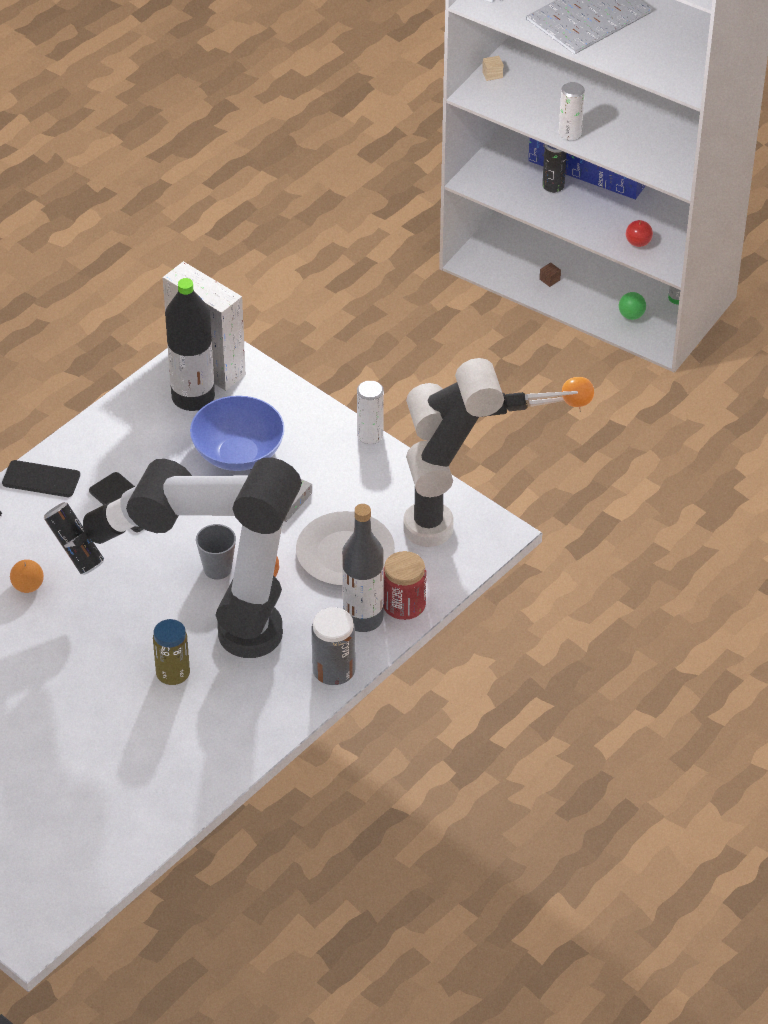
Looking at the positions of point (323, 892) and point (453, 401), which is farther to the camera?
point (323, 892)

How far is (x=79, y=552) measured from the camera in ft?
17.151

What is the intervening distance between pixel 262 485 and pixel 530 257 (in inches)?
85.61

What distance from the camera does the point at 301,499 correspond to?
5479 millimetres

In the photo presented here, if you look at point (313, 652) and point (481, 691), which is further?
point (481, 691)

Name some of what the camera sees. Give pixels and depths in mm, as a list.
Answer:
- can [67,532]: 5220 mm

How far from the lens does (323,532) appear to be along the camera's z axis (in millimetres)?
5434

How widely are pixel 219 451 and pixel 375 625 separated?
55.1 centimetres

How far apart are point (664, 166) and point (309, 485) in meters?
1.378

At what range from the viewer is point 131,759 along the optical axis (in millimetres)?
5075

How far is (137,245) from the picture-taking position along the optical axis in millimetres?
6971

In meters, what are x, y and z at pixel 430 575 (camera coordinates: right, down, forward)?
(0.089, 0.121, 5.371)

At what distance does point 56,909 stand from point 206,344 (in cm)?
125.1

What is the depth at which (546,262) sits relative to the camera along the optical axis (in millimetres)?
6921

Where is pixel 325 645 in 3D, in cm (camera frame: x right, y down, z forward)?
(-10.6, 24.2, 510.2)

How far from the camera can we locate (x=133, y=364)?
263.42 inches

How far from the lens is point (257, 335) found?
22.172 ft

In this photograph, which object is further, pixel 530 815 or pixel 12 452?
pixel 12 452
